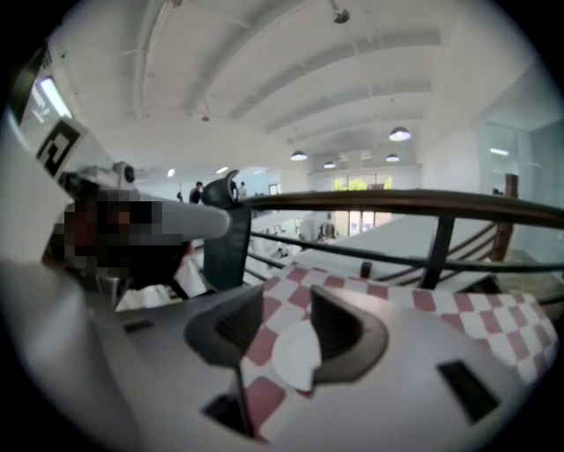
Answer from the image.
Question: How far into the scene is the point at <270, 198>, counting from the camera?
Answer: 26.1 in.

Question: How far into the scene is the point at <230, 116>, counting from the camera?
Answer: 136.0 in.

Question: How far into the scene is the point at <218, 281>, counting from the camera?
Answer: 24.8 in.

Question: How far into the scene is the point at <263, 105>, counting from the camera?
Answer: 125.5 in.

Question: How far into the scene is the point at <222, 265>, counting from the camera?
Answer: 23.8 in.

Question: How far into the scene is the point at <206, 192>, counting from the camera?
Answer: 25.1 in.

